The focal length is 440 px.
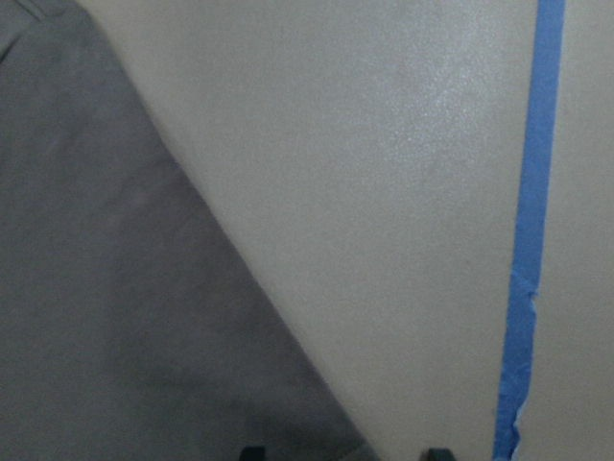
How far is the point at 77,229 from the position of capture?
0.17 meters

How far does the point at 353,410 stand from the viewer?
15.4 centimetres

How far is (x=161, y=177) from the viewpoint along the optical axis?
170mm

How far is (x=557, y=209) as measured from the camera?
0.530 ft

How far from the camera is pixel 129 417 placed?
0.516 feet

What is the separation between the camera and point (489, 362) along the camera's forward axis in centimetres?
15.5

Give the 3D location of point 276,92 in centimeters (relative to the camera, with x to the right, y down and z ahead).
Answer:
(-1.2, -5.3, 17.3)

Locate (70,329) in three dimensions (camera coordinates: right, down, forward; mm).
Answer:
(-87, 37, 163)

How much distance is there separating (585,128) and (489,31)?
2.04 inches

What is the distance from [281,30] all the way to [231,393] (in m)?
0.14

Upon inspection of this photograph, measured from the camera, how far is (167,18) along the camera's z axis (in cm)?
17.9

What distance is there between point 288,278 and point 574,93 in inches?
5.06

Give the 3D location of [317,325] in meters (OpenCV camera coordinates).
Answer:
(0.003, 0.034, 0.159)

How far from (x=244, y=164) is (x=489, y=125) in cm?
9.4

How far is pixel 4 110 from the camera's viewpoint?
176mm

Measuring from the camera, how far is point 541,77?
0.17m

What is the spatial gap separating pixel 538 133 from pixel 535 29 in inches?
1.68
